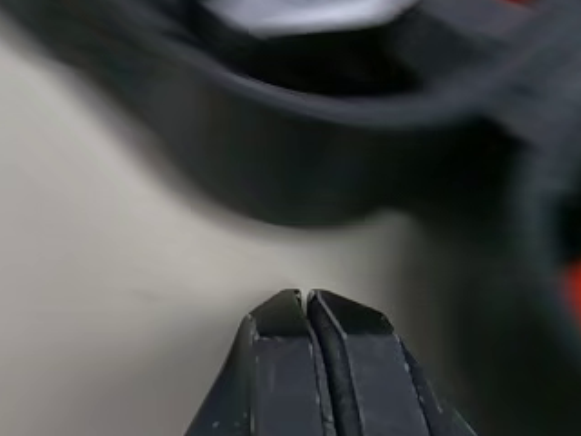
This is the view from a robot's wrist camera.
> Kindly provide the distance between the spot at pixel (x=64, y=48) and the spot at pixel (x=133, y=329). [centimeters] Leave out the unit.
4.4
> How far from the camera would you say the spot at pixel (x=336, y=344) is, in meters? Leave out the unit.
0.076
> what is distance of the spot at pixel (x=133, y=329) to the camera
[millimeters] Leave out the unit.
97
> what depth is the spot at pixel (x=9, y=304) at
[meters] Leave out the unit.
0.094
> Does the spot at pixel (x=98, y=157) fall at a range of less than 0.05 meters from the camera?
No.
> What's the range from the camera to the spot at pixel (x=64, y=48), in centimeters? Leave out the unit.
10.9
